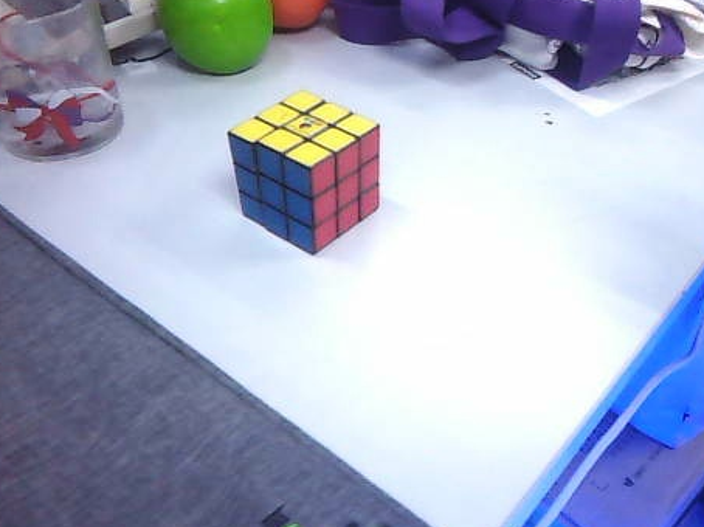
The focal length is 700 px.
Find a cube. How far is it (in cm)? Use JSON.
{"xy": [304, 157], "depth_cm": 35.1}
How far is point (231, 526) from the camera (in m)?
0.241
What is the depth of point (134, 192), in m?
0.415
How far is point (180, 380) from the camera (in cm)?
28.9
